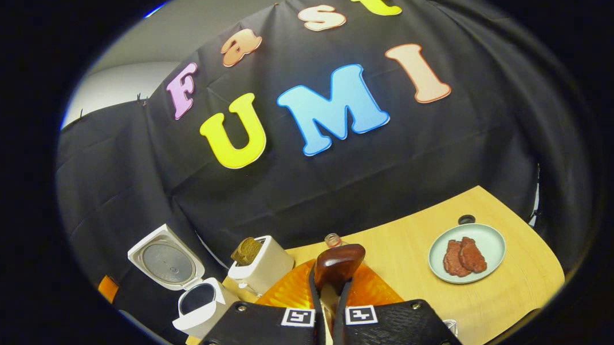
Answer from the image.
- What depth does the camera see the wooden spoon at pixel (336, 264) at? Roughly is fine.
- 9 cm
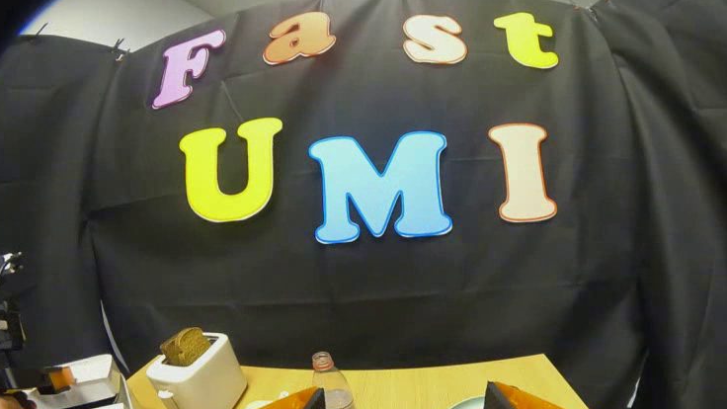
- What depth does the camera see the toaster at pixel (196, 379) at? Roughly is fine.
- 45 cm
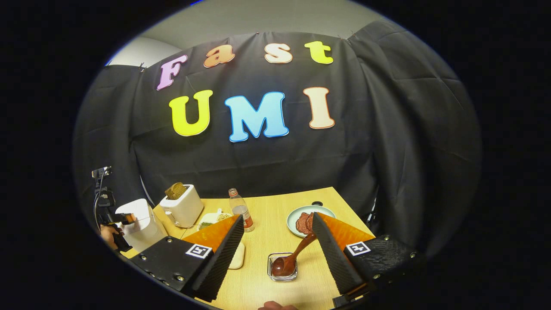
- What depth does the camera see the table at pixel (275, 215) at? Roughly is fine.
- 58 cm
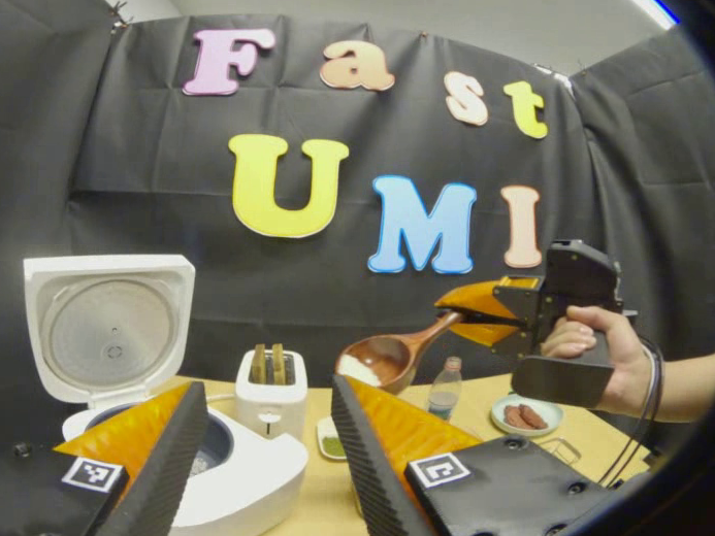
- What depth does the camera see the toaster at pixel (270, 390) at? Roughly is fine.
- 57 cm
